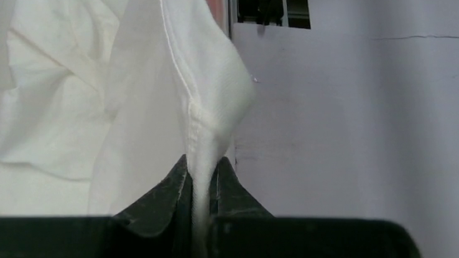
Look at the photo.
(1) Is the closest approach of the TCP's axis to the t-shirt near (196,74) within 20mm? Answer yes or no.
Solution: no
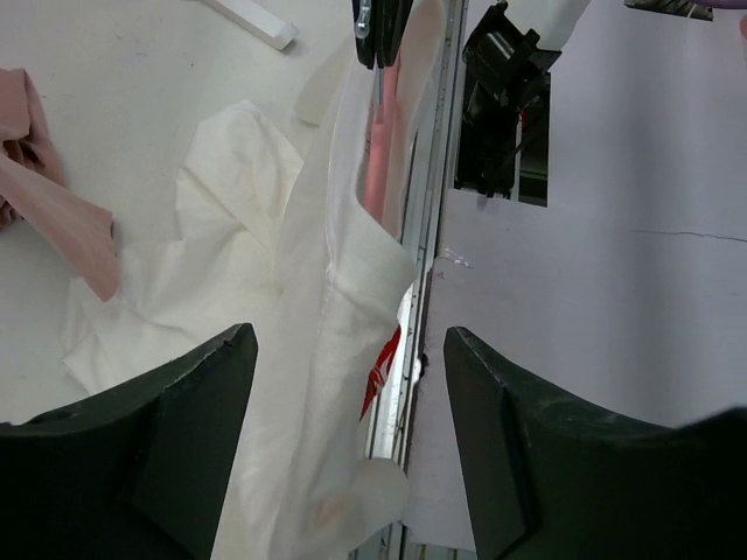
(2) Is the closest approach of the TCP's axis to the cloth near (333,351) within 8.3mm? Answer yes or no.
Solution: no
